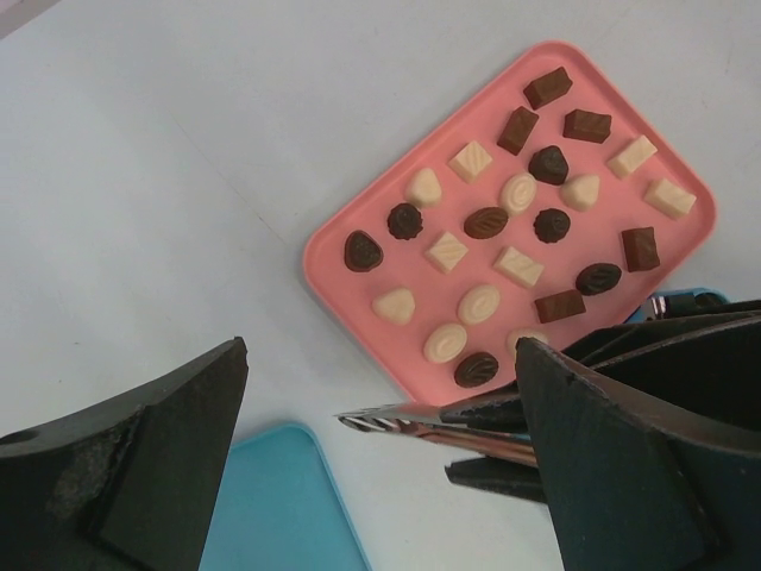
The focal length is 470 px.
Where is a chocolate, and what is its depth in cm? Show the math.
Location: (486, 223)
Edge pixels: (464, 223), (507, 223)
Size in pixels = 507 − 464 = 43 px
Actual size ≈ 3.4 cm
Depth = focal length × actual size ÷ size in pixels = 470 × 3.4 ÷ 43 = 37.2 cm
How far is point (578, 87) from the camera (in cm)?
40.2
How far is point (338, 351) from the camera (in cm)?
37.3
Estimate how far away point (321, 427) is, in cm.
36.7
